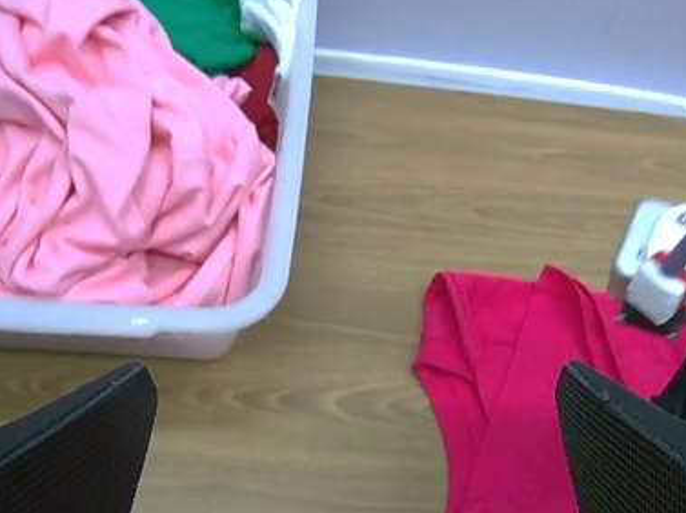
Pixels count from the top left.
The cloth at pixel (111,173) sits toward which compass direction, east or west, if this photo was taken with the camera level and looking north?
west
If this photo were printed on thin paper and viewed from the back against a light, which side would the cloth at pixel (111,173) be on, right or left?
right
